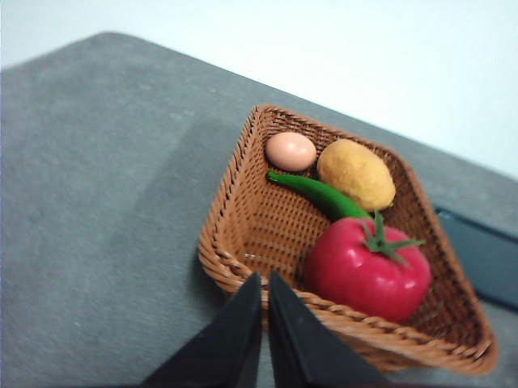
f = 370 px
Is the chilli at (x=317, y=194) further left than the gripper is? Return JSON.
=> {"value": false}
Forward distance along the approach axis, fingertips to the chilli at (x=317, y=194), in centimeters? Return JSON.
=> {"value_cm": 24.2}
